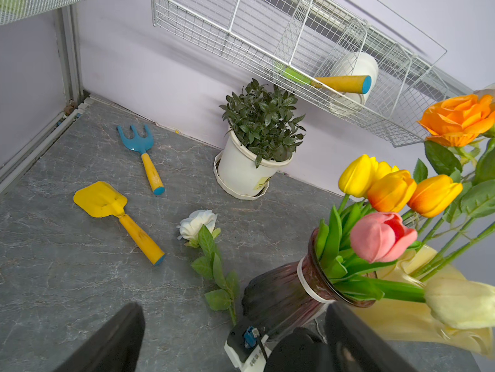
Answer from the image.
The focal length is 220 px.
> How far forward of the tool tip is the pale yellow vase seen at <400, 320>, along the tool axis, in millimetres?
130 mm
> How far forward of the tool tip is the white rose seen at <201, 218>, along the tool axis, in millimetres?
281 mm
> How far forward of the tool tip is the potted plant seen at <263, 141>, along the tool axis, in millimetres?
392 mm
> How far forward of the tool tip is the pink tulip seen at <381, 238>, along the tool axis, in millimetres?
70 mm
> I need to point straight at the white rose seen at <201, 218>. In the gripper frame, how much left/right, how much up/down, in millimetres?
55 mm left / 141 mm down
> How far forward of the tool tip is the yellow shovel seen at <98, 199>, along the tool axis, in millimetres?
284 mm
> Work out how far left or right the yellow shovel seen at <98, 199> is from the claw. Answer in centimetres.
24.2 cm left
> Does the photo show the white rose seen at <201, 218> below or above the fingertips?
above
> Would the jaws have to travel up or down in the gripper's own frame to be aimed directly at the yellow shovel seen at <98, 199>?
down
